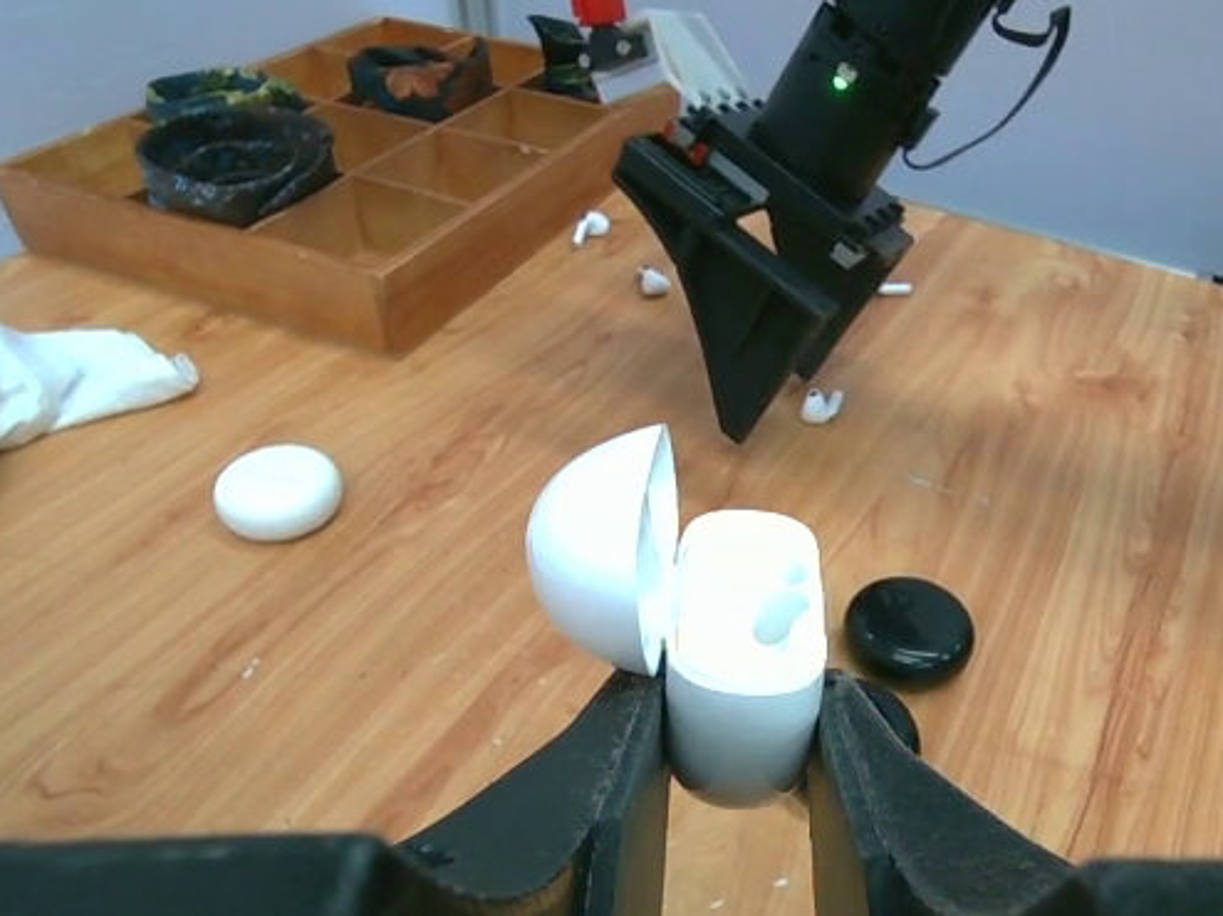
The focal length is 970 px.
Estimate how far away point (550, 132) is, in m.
0.649
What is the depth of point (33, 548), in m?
0.385
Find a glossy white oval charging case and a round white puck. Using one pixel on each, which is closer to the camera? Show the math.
Glossy white oval charging case: at (716, 602), depth: about 12.7 cm
Round white puck: at (276, 491), depth: about 39.0 cm
Depths: 12.7 < 39.0
Answer: glossy white oval charging case
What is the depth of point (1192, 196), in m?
0.681
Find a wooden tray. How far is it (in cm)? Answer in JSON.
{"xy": [436, 211], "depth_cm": 53.4}
